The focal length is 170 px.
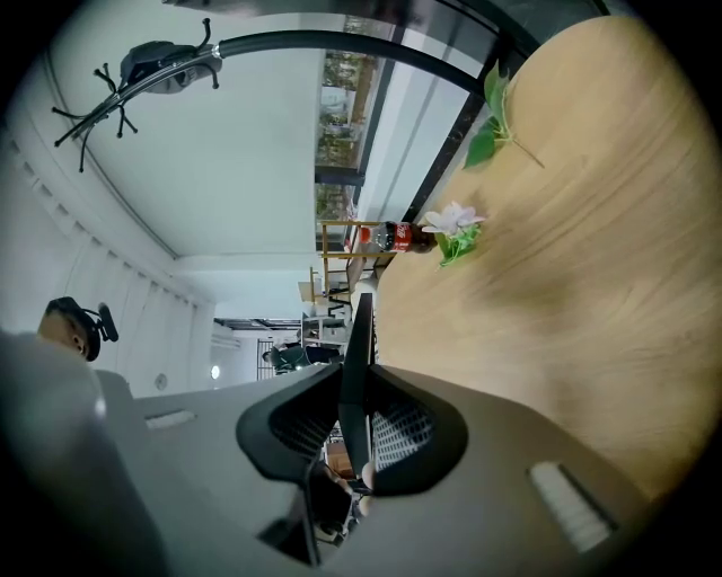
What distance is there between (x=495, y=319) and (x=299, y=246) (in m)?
1.777

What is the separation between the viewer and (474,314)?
0.233m

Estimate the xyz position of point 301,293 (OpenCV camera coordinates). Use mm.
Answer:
(-775, 138, 2336)

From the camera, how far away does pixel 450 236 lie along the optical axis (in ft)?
0.770

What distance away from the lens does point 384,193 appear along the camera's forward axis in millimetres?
969

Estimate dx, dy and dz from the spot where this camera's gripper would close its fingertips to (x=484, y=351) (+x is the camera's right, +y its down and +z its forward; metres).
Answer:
(0.196, 0.047, 0.101)

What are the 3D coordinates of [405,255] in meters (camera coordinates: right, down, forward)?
(0.138, -0.081, 0.467)

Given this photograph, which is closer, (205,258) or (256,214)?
(256,214)

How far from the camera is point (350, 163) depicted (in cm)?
110.8

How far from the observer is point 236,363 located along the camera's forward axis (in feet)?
17.565

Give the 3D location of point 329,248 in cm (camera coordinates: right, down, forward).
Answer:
(-30.2, -40.1, 189.1)

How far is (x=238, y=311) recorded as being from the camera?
2967mm

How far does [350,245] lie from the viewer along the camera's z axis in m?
1.708

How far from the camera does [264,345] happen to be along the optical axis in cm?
579.2

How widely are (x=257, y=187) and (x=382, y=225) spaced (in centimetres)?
118.8

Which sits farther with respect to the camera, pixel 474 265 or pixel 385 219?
pixel 385 219

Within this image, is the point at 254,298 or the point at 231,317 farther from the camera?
the point at 231,317

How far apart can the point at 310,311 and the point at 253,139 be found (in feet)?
8.974

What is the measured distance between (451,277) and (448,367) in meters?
0.172

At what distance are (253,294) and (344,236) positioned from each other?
1.615 meters

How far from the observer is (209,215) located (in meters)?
1.138

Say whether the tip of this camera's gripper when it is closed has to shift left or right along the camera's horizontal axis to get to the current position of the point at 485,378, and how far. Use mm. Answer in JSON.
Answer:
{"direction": "right", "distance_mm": 198}

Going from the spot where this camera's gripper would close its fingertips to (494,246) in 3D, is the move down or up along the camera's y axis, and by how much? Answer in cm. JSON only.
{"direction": "up", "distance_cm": 10.5}

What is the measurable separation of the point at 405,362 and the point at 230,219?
1661 mm

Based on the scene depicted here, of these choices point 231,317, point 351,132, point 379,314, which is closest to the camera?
point 379,314

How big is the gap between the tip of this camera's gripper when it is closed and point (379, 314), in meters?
0.599

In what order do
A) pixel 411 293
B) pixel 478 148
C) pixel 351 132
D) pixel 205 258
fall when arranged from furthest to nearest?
pixel 205 258
pixel 351 132
pixel 411 293
pixel 478 148
